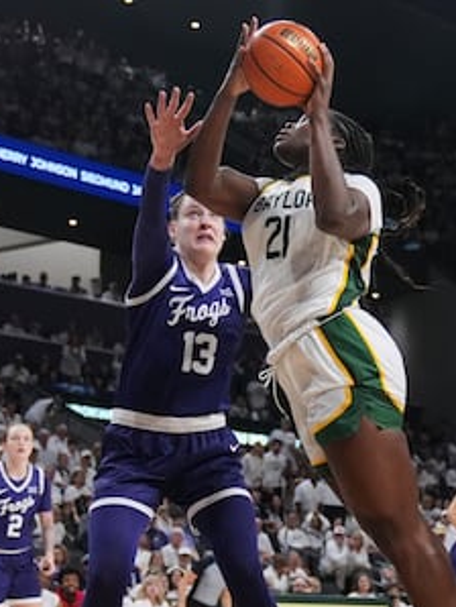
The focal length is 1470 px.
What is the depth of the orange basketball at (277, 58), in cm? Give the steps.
Endpoints: (282, 20), (282, 108)
True size ~ 27.4 cm
Size in the image = 108 - 20 = 88 px
Depth = focal length * true size / size in the image = 1470 * 27.4 / 88 = 457.7 cm
